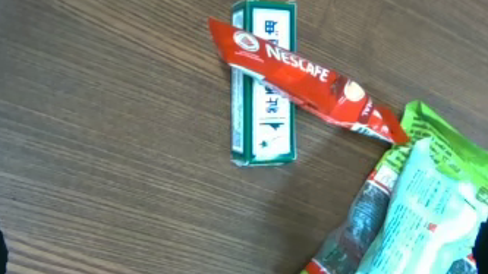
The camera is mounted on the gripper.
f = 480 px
Is the red sachet within a radius of 8.2 cm around the gripper fingertips? Reply YES or NO.
=> NO
